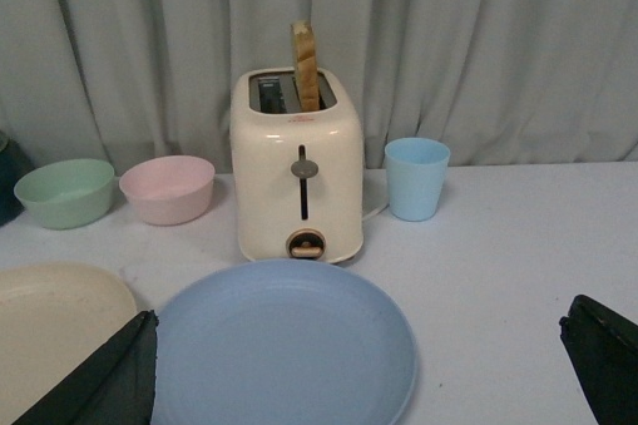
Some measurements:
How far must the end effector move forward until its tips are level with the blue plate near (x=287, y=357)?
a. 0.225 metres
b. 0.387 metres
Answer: a
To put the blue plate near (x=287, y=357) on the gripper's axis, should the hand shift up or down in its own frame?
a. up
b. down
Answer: b
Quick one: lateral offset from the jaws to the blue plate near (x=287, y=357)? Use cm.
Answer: Left 1.9 centimetres
